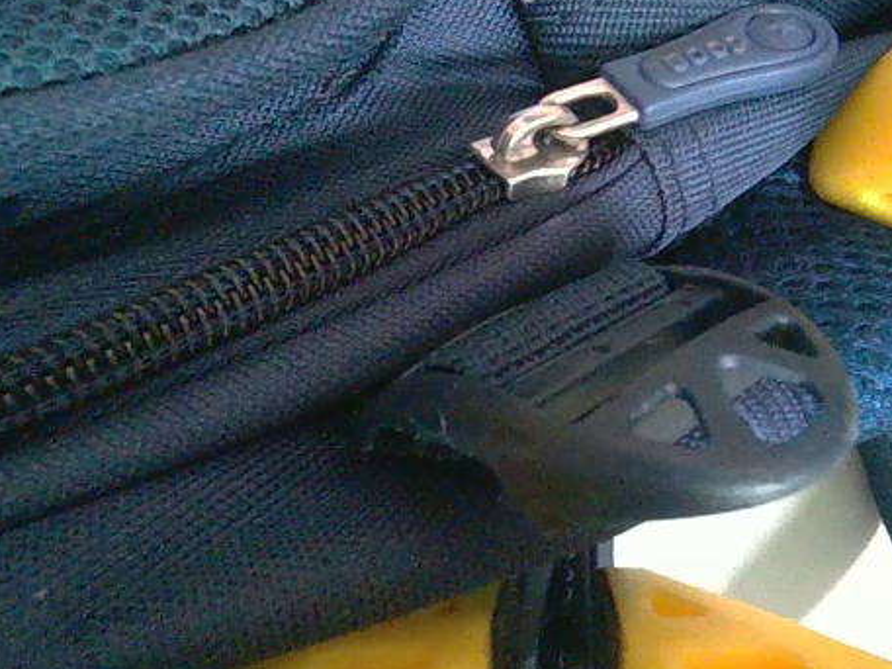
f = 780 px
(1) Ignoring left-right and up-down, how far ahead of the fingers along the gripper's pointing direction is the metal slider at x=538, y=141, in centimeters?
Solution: 1.6
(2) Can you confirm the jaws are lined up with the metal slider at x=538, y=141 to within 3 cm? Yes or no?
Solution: No.
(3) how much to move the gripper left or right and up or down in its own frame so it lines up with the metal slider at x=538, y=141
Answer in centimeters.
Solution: left by 0.2, then up by 5.2
